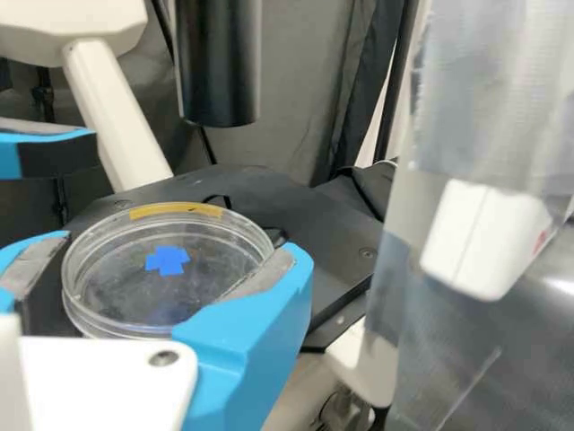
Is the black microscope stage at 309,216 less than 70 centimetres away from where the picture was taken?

Yes.

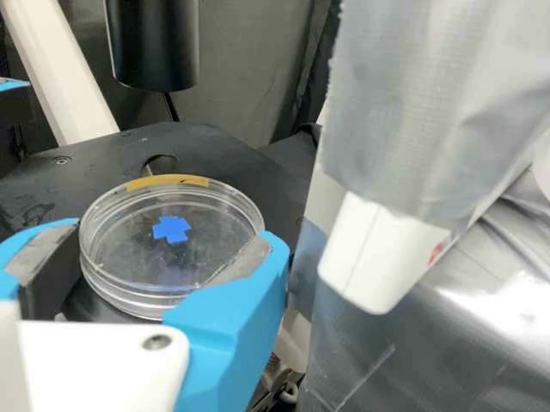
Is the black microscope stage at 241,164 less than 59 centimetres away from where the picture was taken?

Yes.

